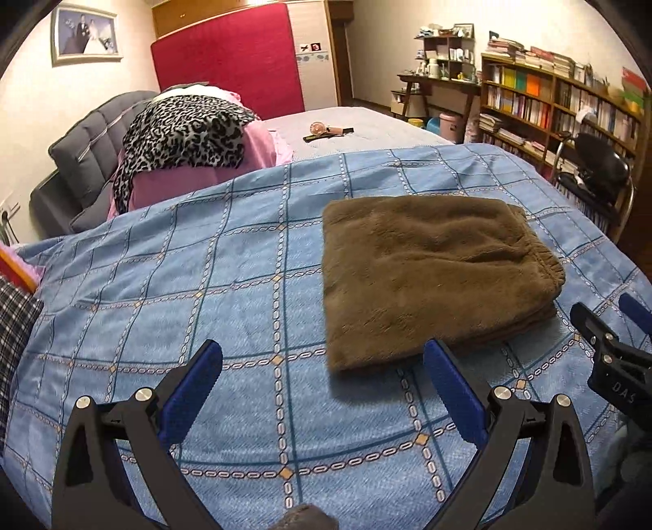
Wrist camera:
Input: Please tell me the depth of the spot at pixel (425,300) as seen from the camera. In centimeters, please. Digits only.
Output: 22.5
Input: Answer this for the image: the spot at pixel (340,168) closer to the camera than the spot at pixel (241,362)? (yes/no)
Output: no
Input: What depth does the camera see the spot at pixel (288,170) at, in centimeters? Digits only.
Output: 52.3
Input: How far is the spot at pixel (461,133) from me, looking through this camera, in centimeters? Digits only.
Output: 209.6
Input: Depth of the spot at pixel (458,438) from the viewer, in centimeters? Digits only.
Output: 17.1
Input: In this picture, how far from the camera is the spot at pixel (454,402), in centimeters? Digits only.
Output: 7.6
